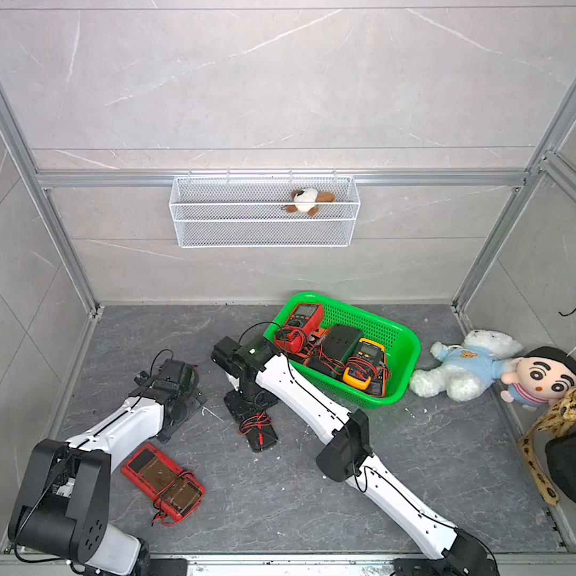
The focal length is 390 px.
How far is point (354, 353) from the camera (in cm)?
99.5
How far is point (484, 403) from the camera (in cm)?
100.7
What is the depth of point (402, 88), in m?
0.80
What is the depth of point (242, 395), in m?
0.84
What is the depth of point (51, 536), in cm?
44.0
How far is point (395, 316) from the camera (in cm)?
120.1
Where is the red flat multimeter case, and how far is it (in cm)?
(175, 491), 82.1 cm
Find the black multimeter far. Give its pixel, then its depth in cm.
(340, 341), 103.4 cm
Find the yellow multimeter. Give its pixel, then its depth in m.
(368, 370), 0.957 m
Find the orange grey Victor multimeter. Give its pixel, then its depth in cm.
(380, 376), 99.6 cm
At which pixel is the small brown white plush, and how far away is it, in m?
(303, 200), 0.882 m
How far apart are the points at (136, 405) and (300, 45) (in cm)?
72.7
